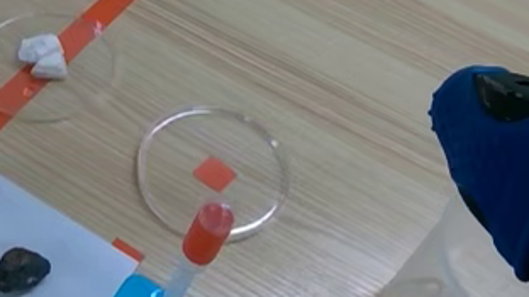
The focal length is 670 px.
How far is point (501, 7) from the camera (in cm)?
55.4
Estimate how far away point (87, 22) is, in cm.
45.8
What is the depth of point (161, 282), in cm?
35.0
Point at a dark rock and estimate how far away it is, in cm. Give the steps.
Location: (22, 268)
Opposite edges: (10, 293), (31, 252)
Apparent span = √((31 - 10)² + (293 - 252)²) = 46 px
Physical span ≈ 2.1 cm
Depth = focal length · physical span / apparent span = 670 · 2.1 / 46 = 30.6 cm
